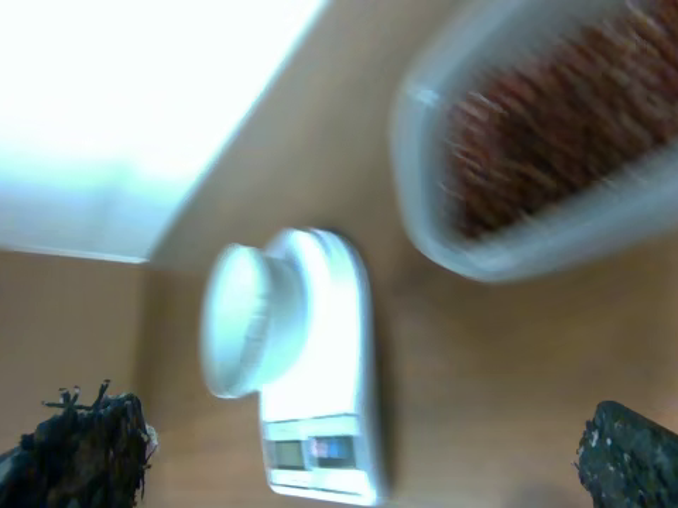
**Quick one: point column 9, row 51 nearer the lens than point column 598, row 312? Reply YES or NO.**
NO

**Where along the depth axis is point column 297, row 484, counting from the camera? I need it in inches.**
15.2 inches

**Estimate the distance between the camera and point column 601, row 453. I need it in inches.**
3.4 inches

